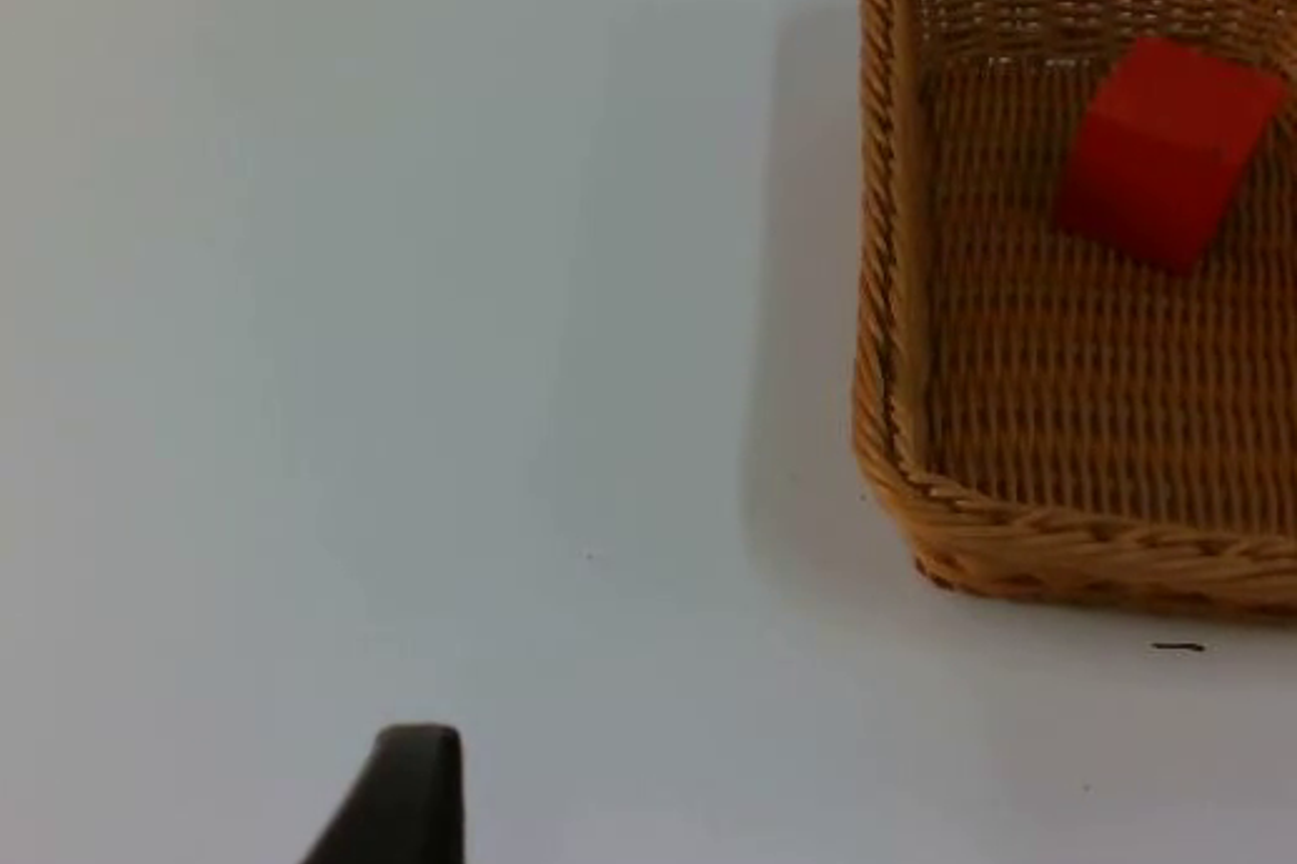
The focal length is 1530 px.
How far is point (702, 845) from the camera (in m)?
0.404
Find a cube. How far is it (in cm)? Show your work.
Location: (1170, 154)
Opposite edges: (1124, 254), (1208, 53)
Span in pixels = √((1208 − 1124)² + (254 − 53)²) = 218 px
Actual span ≈ 6.7 cm
Depth = focal length × actual span ÷ span in pixels = 1530 × 6.7 ÷ 218 = 47.0 cm
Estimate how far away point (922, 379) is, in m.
0.440
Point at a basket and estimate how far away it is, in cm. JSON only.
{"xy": [872, 354], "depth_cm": 42.5}
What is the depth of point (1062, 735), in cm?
42.1
